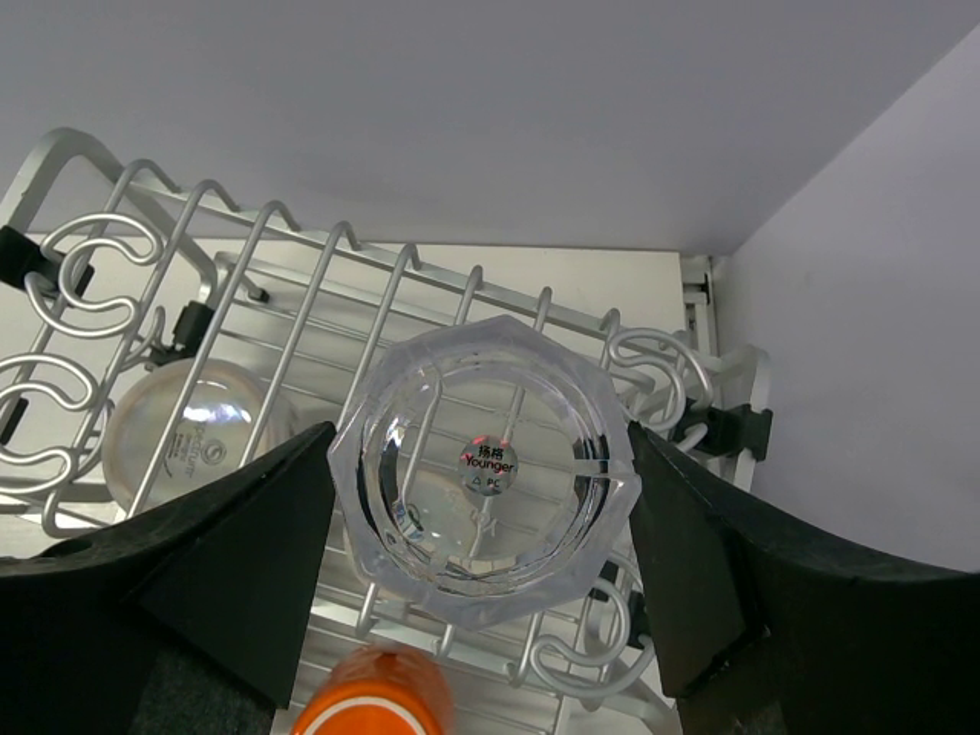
[request] If the gripper closed right now aiming at the orange mug at 389,689, on which side of the orange mug at 389,689, from the camera's view, would the gripper close, right or left?
[reply] Right.
[request] Fill the blank with right or left so the sentence is incorrect for the camera view: 'The gripper is not to the ___ of the orange mug at 389,689.'
[reply] Right.
